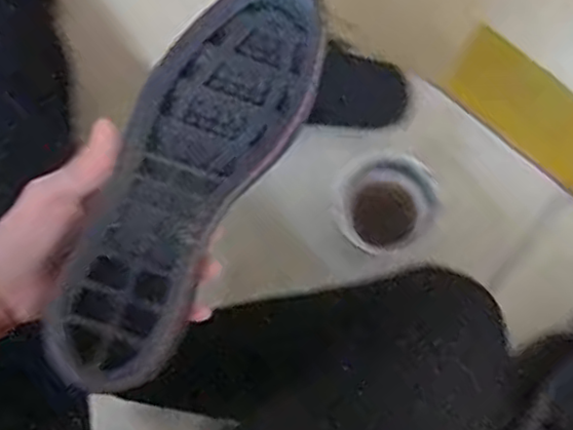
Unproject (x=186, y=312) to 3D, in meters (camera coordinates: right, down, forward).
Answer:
(-0.060, 0.059, 0.424)

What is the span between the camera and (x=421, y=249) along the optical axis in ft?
2.465

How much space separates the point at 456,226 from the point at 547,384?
0.719 feet

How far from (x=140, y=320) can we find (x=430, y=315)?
306 mm

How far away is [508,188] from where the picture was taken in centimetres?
78.1

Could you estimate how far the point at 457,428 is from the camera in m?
0.569

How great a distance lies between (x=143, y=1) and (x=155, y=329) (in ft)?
2.431

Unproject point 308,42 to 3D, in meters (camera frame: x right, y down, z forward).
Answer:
(0.014, -0.108, 0.445)

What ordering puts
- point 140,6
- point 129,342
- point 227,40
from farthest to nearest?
point 140,6, point 227,40, point 129,342

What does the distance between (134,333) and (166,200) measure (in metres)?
0.084

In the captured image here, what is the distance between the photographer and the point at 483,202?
0.785 m

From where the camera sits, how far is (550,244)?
0.775m

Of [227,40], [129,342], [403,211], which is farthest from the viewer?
[403,211]

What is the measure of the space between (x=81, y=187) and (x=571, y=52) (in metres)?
0.644

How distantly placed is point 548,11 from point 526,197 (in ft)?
0.761

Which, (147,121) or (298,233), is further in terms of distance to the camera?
(298,233)

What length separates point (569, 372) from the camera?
0.639 meters

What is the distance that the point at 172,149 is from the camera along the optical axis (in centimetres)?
44.9

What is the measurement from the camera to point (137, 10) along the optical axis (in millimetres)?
1048

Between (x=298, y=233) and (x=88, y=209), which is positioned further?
(x=298, y=233)

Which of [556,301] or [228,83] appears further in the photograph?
[556,301]

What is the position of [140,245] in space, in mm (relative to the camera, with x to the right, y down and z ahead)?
(-90, 19, 435)

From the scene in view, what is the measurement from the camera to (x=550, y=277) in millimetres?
773
